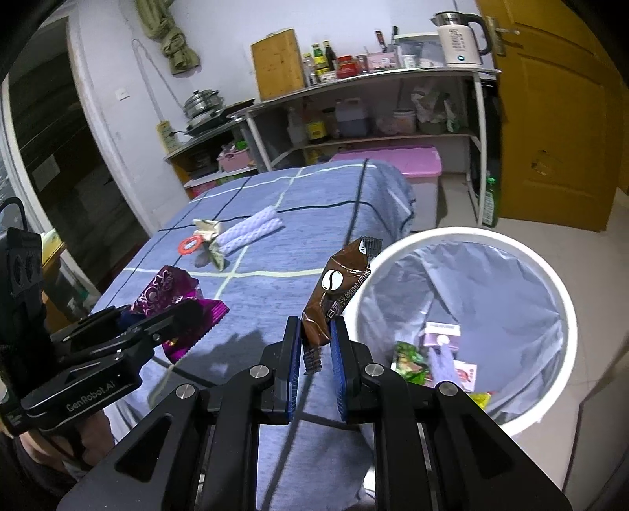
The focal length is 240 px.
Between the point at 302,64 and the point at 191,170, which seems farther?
the point at 191,170

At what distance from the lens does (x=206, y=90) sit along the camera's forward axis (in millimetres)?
1210

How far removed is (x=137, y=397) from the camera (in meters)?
0.200

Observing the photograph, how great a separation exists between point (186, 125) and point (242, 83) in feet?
1.617

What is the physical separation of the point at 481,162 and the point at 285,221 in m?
0.844

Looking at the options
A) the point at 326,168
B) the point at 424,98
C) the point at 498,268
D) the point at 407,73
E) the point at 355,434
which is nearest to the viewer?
the point at 355,434

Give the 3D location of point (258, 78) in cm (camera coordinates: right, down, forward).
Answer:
(-33.2, -112.7, 112.1)

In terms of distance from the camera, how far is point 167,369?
22.6cm

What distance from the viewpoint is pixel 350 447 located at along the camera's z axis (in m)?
0.154

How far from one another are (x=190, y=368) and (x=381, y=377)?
228mm

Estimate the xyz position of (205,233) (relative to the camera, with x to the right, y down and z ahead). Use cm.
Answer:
(-19.2, -5.7, 40.2)

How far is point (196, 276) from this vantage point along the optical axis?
35.5 centimetres

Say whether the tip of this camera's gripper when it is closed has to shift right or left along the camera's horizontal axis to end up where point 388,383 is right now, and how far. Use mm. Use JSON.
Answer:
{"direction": "right", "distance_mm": 24}

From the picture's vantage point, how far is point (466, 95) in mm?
792

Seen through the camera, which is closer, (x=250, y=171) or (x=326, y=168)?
(x=326, y=168)

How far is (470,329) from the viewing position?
281 millimetres

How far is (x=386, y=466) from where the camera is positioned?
0.040 meters

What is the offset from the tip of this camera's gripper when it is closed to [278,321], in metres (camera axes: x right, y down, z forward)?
(-0.036, 0.021, 0.111)

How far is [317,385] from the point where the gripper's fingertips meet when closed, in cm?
8.6

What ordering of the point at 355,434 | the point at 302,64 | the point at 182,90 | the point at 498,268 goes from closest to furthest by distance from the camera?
1. the point at 355,434
2. the point at 498,268
3. the point at 302,64
4. the point at 182,90

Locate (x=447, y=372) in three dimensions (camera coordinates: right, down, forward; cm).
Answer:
(14.5, 11.6, 21.4)

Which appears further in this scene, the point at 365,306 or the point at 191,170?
the point at 191,170

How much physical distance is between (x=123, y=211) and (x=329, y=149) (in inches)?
114.91

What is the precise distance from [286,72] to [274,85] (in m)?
0.111

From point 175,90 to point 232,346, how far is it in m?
1.860

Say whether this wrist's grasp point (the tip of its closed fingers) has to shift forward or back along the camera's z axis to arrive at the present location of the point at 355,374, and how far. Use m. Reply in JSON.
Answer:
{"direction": "back", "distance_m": 0.053}

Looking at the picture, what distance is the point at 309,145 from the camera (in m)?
1.245
